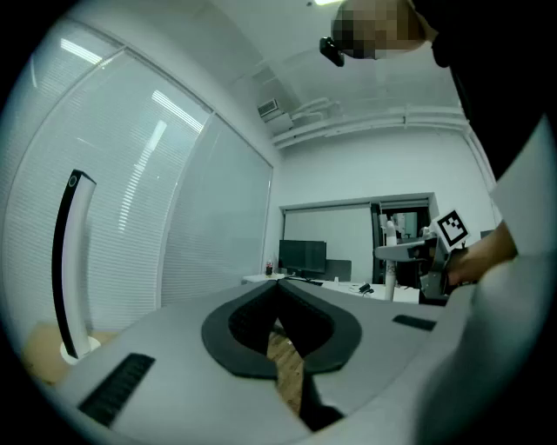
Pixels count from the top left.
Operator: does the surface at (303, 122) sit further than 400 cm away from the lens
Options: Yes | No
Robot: No
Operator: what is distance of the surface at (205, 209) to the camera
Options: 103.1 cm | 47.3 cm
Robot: 103.1 cm
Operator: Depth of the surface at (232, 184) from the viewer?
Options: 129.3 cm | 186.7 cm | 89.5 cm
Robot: 129.3 cm
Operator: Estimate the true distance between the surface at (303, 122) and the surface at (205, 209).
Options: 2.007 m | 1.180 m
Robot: 2.007 m
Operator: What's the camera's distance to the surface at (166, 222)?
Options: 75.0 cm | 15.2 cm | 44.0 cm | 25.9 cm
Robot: 75.0 cm
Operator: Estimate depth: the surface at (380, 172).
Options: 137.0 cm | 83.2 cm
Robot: 137.0 cm
